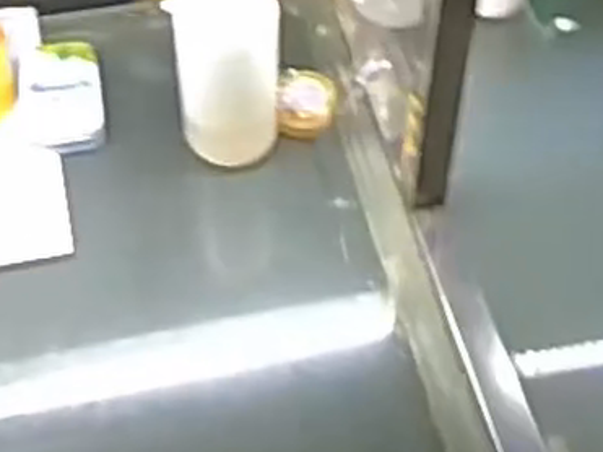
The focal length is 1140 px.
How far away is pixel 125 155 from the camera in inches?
37.09

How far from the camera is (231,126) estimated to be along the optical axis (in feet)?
2.90

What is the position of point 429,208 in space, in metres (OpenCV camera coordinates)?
(0.101, -0.014, 0.906)

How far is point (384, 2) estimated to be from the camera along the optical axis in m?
0.99

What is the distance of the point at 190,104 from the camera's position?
34.55 inches

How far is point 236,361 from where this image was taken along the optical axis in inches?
32.36

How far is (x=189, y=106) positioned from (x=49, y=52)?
175 mm

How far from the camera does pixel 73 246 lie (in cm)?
88.6

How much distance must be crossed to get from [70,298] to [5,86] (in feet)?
0.67

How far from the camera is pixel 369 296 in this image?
85.7cm

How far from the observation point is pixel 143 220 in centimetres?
90.7

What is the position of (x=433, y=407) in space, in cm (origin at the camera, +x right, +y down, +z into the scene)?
(9.1, 12.5, 79.0)

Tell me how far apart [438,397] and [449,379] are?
1.7 centimetres

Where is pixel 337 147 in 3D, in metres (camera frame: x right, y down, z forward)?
(0.030, -0.066, 0.959)

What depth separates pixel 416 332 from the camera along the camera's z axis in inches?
32.79

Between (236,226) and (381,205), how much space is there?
0.12 meters

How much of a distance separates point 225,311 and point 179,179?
0.14 m
